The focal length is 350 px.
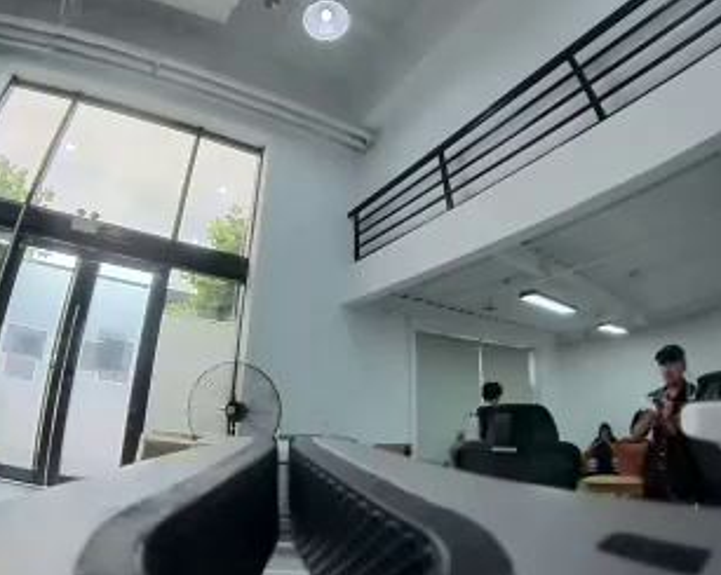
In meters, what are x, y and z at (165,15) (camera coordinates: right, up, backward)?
(-2.450, 3.712, -3.438)

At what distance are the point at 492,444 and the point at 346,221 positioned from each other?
12.398 feet

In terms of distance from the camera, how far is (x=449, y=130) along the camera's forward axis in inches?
142.18

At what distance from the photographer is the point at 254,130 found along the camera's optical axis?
424.6 centimetres

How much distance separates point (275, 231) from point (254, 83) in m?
2.19

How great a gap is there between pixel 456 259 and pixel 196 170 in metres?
3.23

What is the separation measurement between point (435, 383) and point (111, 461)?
13.552 ft

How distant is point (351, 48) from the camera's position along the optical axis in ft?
14.53

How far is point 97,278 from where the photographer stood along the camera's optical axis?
295.6 centimetres

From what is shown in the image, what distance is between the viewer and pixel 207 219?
385.4 cm

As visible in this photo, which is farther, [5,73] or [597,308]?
[597,308]

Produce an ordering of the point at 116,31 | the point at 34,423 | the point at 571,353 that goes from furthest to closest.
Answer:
the point at 571,353
the point at 116,31
the point at 34,423

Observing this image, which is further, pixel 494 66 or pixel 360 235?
pixel 360 235

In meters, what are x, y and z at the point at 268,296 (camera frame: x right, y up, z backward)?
(-1.001, -0.113, -3.792)

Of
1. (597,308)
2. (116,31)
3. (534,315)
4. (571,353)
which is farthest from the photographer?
(571,353)

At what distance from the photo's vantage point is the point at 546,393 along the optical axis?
21.683 feet

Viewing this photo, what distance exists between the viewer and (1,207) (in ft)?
7.77

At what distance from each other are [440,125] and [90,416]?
474.4cm

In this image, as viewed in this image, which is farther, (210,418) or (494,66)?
(494,66)

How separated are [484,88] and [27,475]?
581.0 centimetres

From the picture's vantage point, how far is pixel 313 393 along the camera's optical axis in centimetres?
381.4

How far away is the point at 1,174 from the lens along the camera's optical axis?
8.015 feet

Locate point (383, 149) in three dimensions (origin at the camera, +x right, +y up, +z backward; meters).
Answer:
(0.360, 1.840, -4.559)
